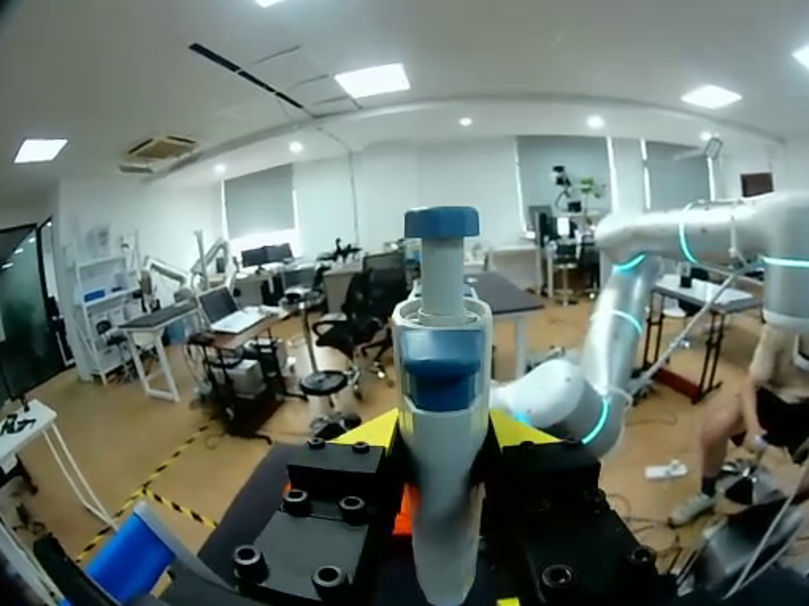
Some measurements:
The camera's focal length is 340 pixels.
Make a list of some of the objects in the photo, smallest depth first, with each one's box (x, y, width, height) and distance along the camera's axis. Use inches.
white power strip: [646, 458, 42, 23], 47.5 in
white table: [642, 274, 119, 129], 71.6 in
black stool: [300, 370, 62, 71], 76.9 in
white table: [466, 271, 78, 108], 77.2 in
computer monitor: [198, 286, 40, 38], 77.6 in
laptop: [198, 287, 72, 48], 78.1 in
black office chair: [312, 270, 75, 128], 88.5 in
black office chair: [577, 238, 24, 62], 182.4 in
white table: [487, 241, 56, 49], 200.3 in
computer monitor: [266, 243, 27, 20], 208.5 in
computer monitor: [241, 246, 30, 21], 208.6 in

